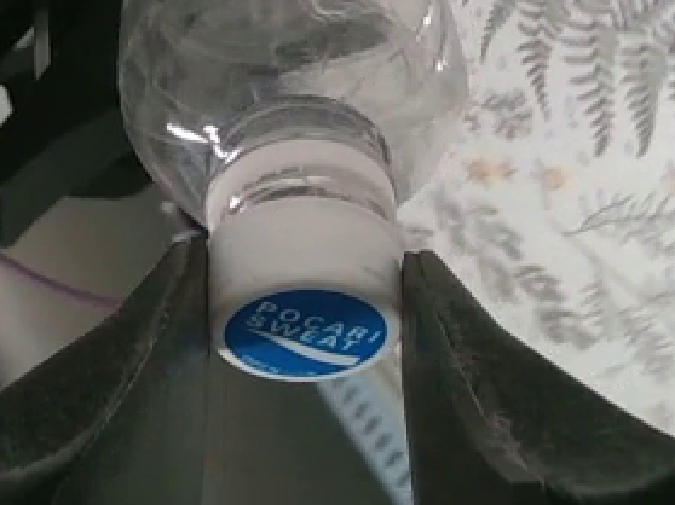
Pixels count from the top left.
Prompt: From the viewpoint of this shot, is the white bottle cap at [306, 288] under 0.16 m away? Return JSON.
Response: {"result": true}

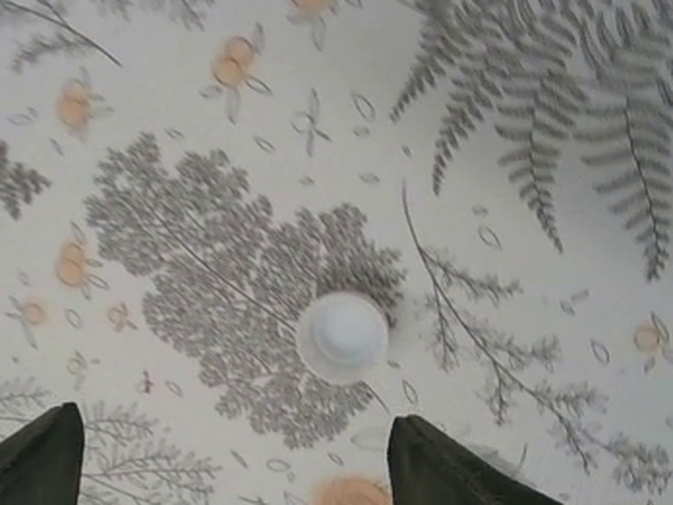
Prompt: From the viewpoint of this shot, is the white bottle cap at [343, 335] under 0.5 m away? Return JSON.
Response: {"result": true}

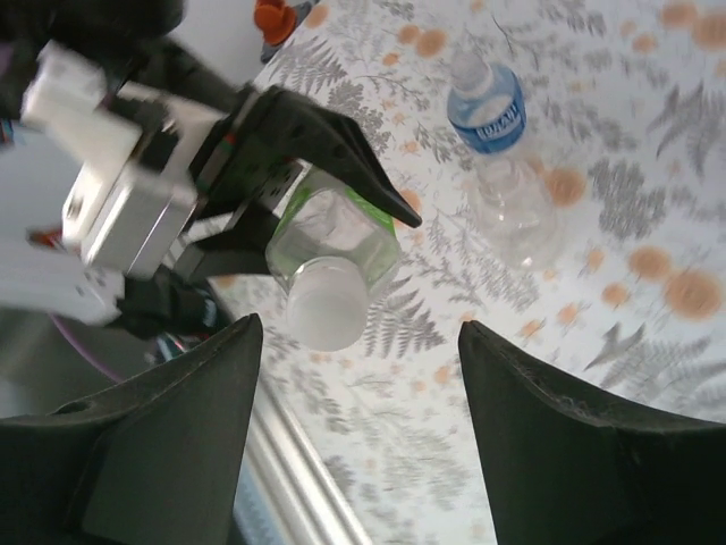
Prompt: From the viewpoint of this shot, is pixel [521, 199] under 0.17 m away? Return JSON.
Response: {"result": false}

